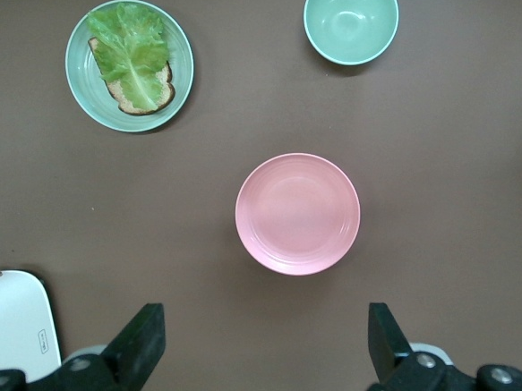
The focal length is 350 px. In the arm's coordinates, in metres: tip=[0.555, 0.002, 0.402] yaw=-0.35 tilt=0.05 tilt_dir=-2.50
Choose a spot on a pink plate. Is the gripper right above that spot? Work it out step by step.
Pink plate: at (297, 212)
Spot straight below the gripper: (290, 185)
Offset right in the picture ≈ 0.011 m
Offset up in the picture ≈ -0.045 m
Picture right, in the arm's axes = (cos(yaw), sin(yaw)) = (cos(-0.35), sin(-0.35)) = (0.939, -0.343)
Picture up, in the arm's axes = (-sin(yaw), cos(yaw)) = (0.343, 0.939)
Move = offset right * picture right + offset up * picture up = 0.011 * (0.939, -0.343) + (-0.045) * (0.343, 0.939) = (-0.005, -0.046) m
Target = tip + move = (0.555, 0.002) + (-0.005, -0.046) = (0.550, -0.044) m
Length of the move = sqrt((-0.005)^2 + (-0.046)^2) = 0.046 m
Lined up (within 0.02 m)? 0.046 >= 0.02, so no
